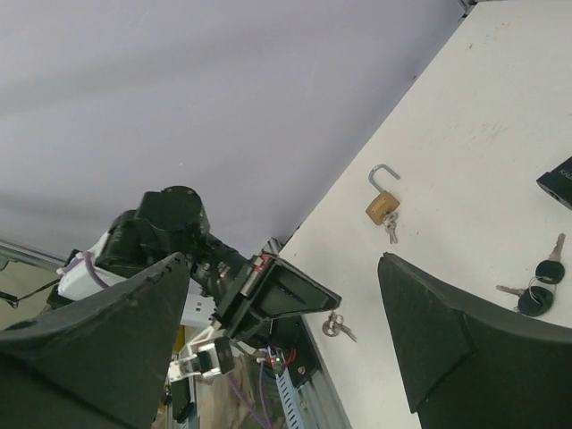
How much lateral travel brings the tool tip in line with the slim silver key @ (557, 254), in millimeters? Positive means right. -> +315
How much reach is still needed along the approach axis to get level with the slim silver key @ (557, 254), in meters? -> 0.140
